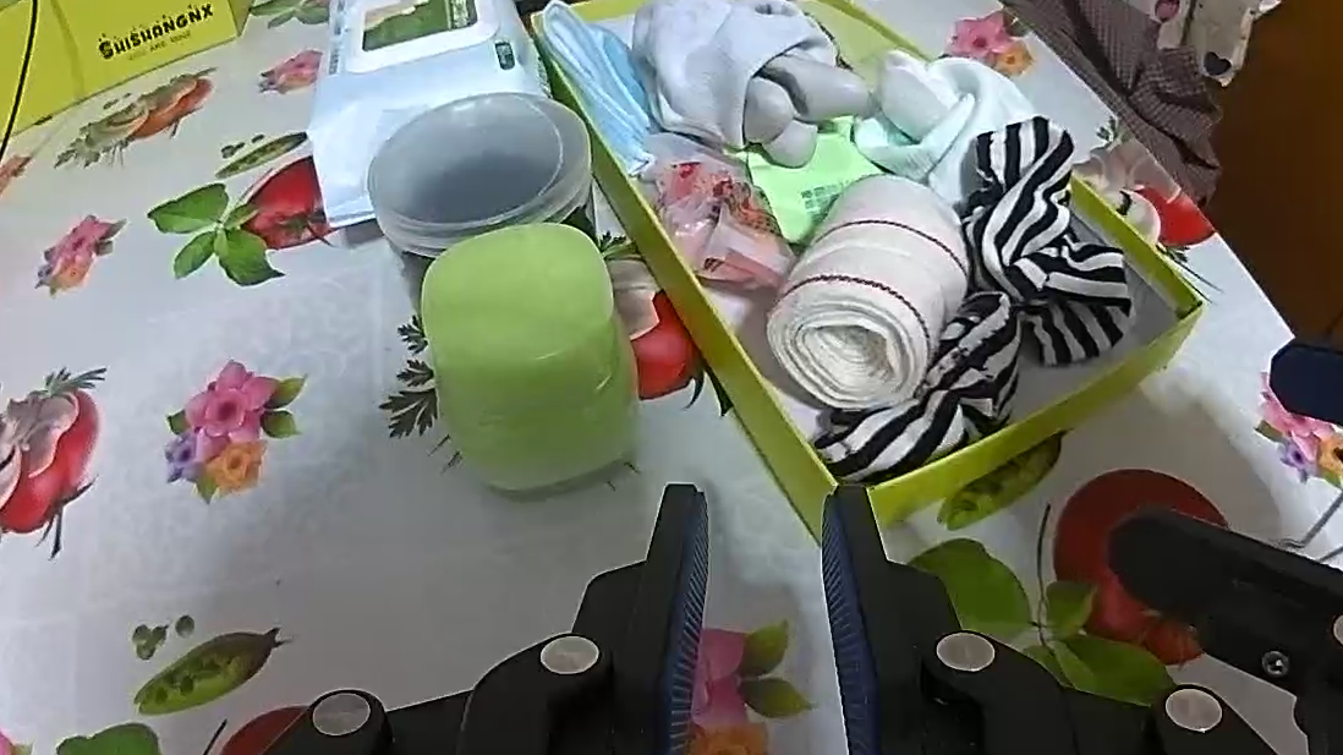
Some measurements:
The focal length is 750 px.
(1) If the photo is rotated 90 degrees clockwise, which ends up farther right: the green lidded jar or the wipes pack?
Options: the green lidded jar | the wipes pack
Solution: the wipes pack
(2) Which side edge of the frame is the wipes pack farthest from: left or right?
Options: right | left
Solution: right
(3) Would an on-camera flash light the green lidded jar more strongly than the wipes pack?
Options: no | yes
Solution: yes
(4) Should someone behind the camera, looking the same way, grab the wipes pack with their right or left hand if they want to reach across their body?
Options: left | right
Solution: right
